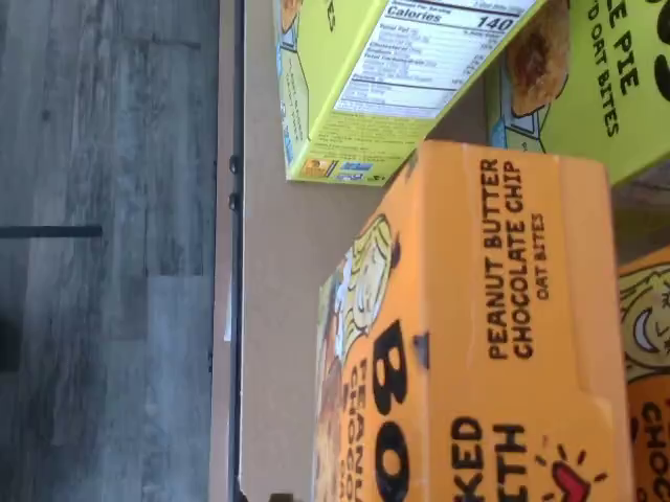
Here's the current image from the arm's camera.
more distant: the surface at (218,208) or the surface at (375,434): surface at (218,208)
sensor-to-surface at (22,245) distance (centimeters): 96
lime-green carton position in the image: (387,85)
